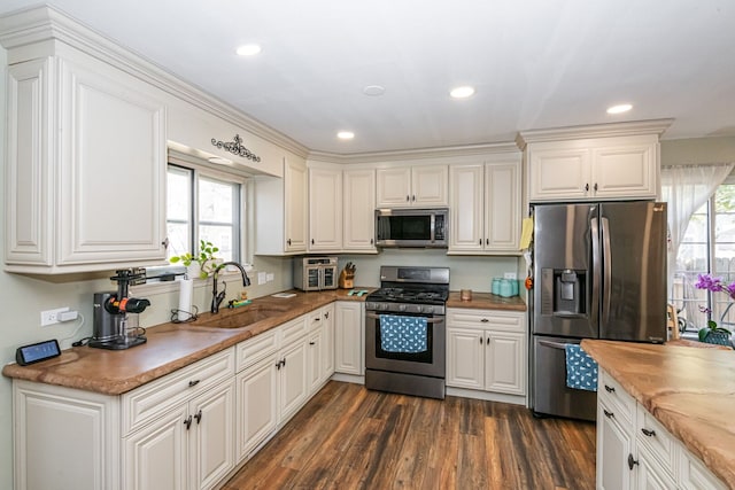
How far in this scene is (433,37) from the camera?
1.66 m

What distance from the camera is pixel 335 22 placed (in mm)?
1549

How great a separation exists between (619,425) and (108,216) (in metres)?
2.52

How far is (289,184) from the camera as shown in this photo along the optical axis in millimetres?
3459

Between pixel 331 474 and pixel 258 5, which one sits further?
pixel 331 474

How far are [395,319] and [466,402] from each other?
973 millimetres

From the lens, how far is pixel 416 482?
214cm

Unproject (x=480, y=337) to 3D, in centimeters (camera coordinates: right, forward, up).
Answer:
(101, 322, -83)

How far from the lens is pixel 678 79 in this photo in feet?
6.85

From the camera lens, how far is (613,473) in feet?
5.31

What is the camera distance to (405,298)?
3410 millimetres

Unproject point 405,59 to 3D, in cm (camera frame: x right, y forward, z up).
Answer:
(20, 186, 96)

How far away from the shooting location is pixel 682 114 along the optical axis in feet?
8.72

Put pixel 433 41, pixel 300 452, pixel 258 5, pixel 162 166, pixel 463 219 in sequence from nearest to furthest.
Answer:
pixel 258 5, pixel 433 41, pixel 162 166, pixel 300 452, pixel 463 219

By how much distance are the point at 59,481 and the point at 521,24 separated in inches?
110

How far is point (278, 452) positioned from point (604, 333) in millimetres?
2553

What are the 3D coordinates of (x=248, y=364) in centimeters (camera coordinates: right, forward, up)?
(-74, 224, -75)

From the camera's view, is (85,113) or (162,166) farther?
(162,166)

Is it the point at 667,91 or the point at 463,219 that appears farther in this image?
the point at 463,219

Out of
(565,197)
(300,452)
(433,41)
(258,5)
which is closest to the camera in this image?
(258,5)

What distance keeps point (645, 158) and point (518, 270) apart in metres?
1.42

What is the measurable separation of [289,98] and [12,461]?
7.77ft

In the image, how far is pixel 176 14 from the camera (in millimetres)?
1489
